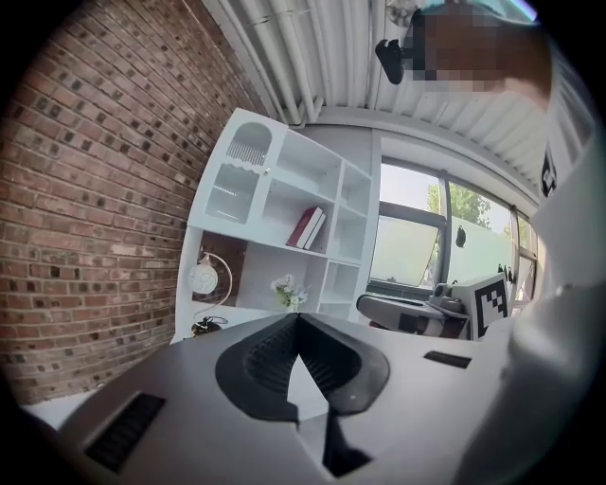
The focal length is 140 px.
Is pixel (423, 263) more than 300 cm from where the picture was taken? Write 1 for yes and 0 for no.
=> 0
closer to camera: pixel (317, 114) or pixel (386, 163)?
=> pixel (317, 114)
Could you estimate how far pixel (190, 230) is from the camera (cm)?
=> 51.7
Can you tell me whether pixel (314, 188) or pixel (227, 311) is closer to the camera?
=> pixel (227, 311)
